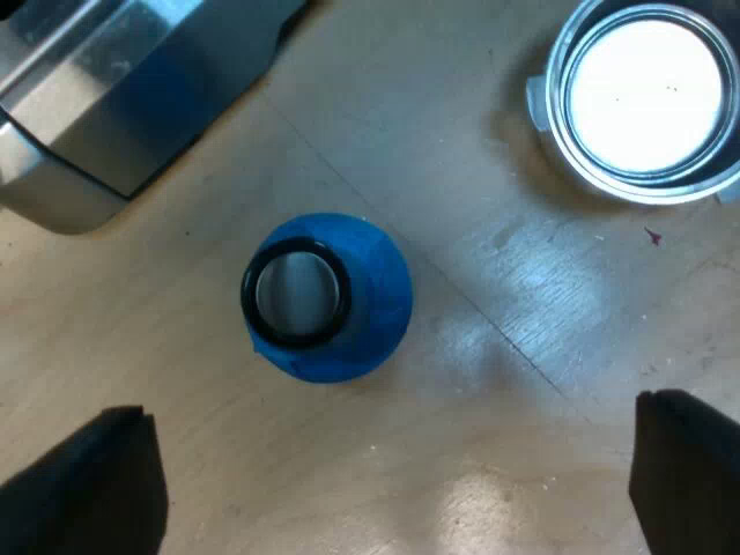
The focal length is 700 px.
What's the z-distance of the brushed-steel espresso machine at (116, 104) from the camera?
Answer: 17 centimetres
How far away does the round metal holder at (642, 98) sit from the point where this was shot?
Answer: 20 centimetres
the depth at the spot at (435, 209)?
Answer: 22 centimetres
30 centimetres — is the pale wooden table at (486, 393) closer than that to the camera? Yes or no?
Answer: yes
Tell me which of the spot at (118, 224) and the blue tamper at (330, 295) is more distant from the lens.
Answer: the spot at (118, 224)
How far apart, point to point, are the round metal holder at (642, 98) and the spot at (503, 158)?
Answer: 4 centimetres
